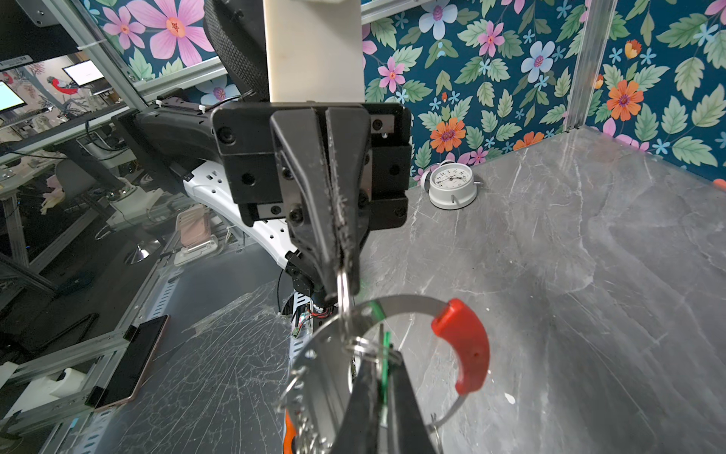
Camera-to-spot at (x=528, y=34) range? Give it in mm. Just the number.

615

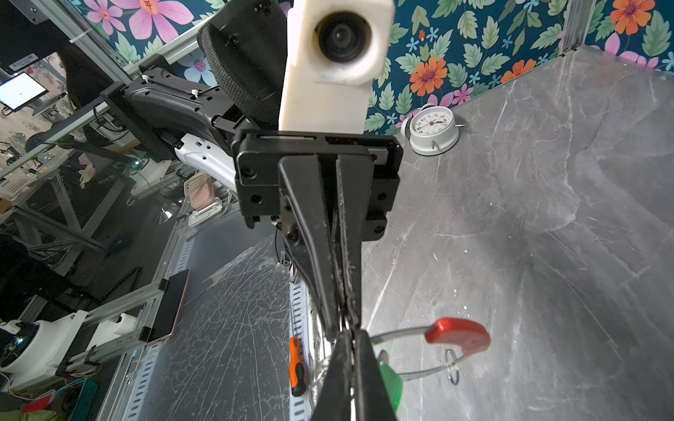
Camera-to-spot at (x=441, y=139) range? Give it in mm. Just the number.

550

